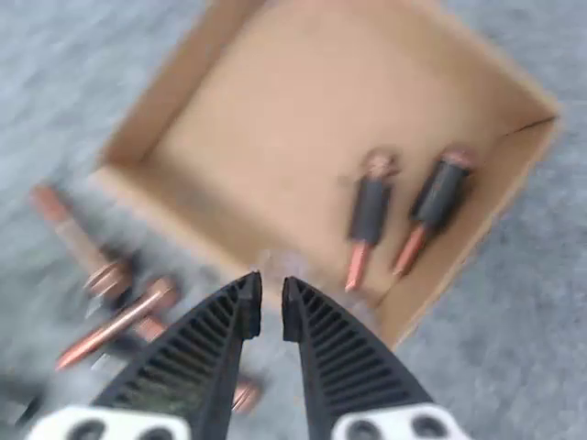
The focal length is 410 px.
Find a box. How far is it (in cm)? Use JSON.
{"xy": [237, 155], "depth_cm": 24.6}
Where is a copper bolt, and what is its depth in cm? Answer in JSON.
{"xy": [108, 281], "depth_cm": 23.6}
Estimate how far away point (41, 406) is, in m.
0.242
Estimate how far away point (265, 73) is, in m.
0.245
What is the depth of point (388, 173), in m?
0.242
